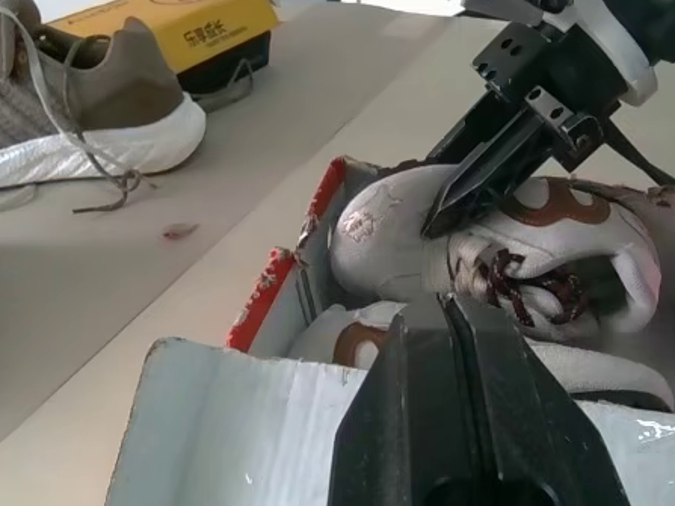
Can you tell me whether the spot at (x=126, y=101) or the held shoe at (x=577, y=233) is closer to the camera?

held shoe at (x=577, y=233)

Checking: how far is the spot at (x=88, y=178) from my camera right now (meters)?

0.454

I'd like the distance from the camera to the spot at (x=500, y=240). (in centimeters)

26.0

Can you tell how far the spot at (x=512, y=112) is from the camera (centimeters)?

26.1

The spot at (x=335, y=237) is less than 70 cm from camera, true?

yes

